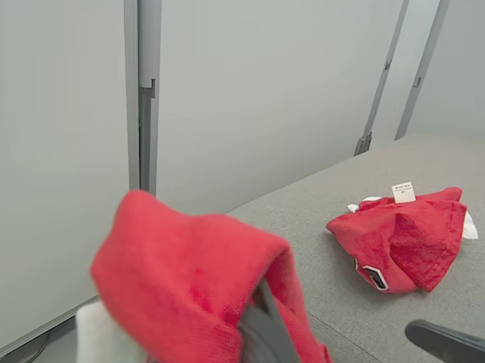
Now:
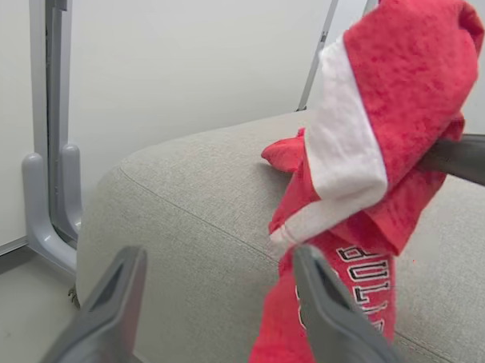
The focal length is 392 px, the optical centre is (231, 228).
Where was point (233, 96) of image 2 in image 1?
[297, 135]
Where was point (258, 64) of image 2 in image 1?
[321, 102]
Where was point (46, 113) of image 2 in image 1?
[139, 180]
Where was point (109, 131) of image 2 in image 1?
[189, 186]
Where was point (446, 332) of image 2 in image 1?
out of view
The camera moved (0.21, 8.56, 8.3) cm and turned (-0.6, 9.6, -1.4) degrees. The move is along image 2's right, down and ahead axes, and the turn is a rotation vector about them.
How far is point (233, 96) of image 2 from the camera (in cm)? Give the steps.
Same point in image 1: (297, 135)
Lens distortion: small
With the camera's turn undone = (297, 135) rotated by (0.6, -9.6, 1.4) degrees = (233, 133)
Disparity in y = 133 - 96 = 37 px
Pixels from centre = 133 - 228 = -95 px
Depth = (focal length × move down - pixels from centre × move ahead) / disparity = (392 × 8.56 - (-95) × 8.3) / 37 = (3355.52 - (-788.5)) / 37 = 4144.02 / 37 = 112.0 cm
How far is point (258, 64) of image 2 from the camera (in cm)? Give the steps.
Same point in image 1: (321, 102)
Lens distortion: small
With the camera's turn undone = (321, 102) rotated by (0.6, -9.6, 1.4) degrees = (257, 102)
Disparity in y = 102 - 64 = 38 px
Pixels from centre = 102 - 228 = -126 px
Depth = (focal length × move down - pixels from centre × move ahead) / disparity = (392 × 8.56 - (-126) × 8.3) / 38 = (3355.52 - (-1045.8)) / 38 = 4401.32 / 38 = 115.8 cm
